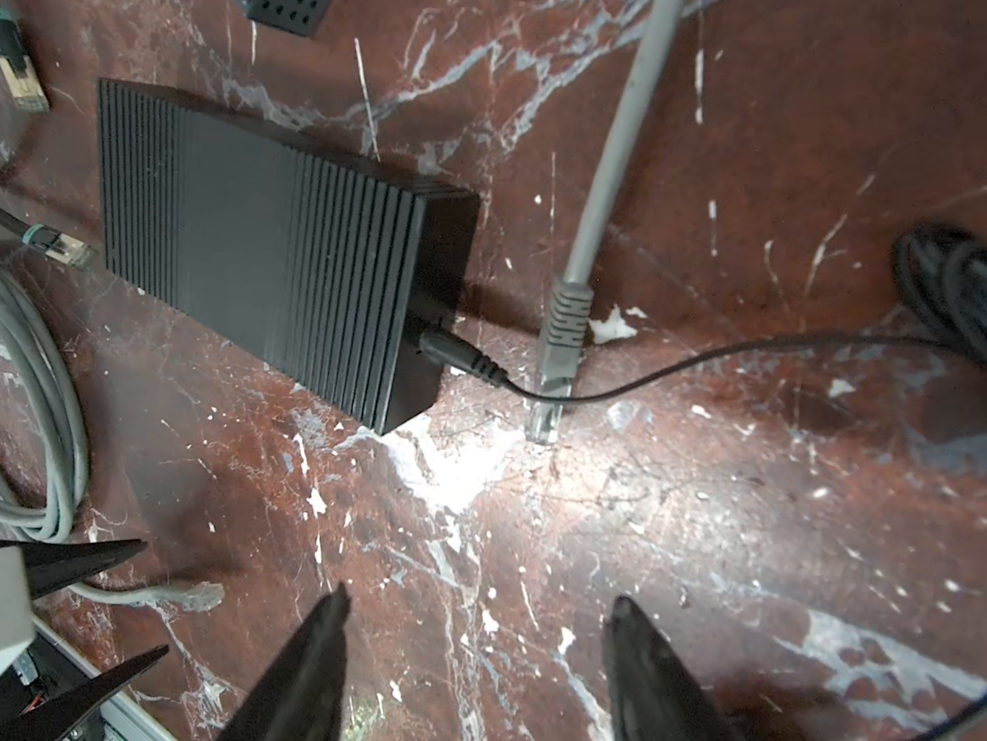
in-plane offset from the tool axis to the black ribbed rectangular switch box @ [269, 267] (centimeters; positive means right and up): [-6, +3]
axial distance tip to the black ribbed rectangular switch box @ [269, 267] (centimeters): 8
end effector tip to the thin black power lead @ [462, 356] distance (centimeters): 6
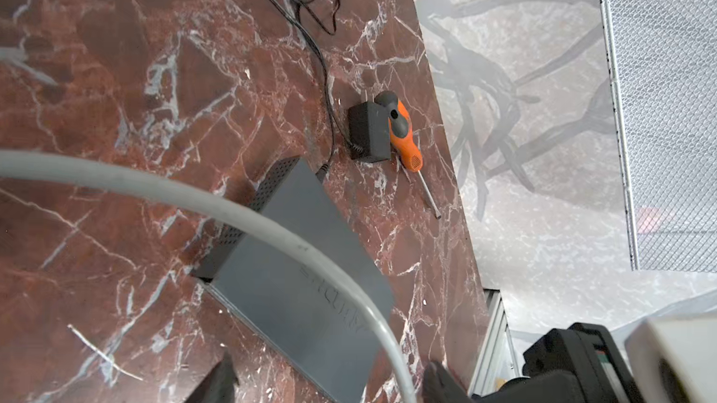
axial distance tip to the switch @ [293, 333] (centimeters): 8
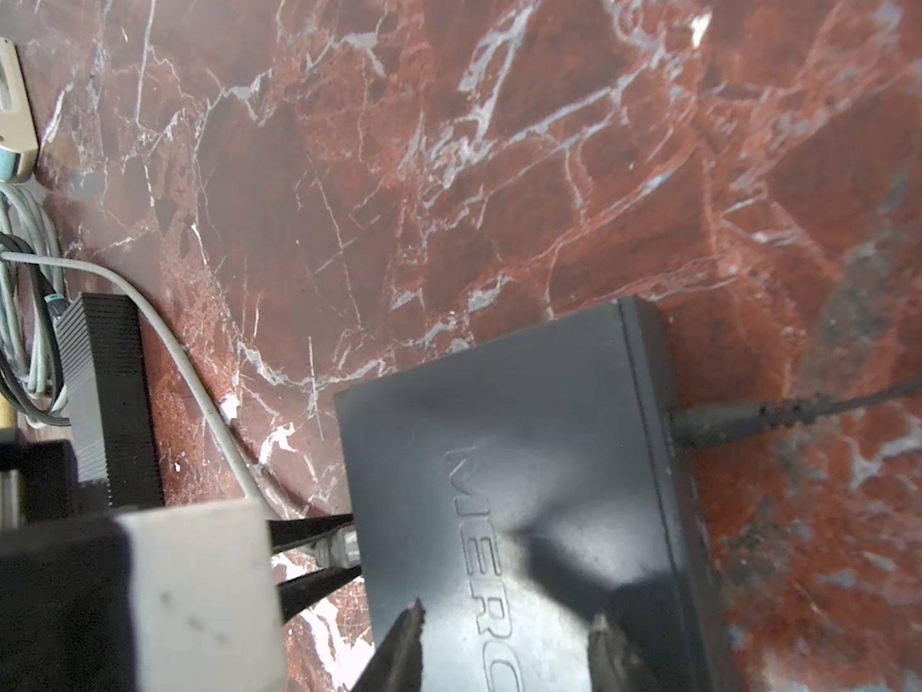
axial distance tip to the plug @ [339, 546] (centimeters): 6
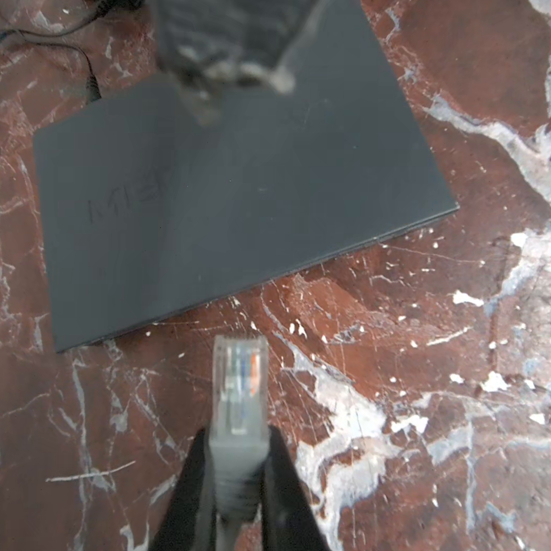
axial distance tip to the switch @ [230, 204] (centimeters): 7
